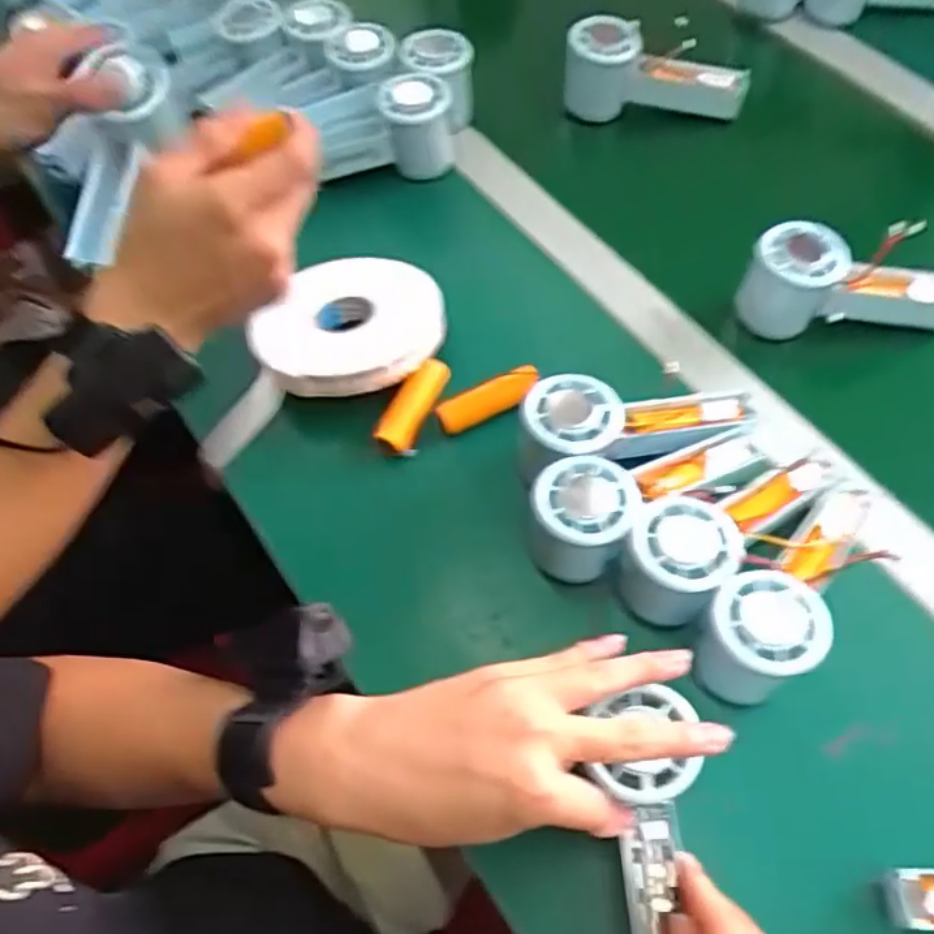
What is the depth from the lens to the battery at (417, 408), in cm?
50.7
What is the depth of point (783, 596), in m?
0.389
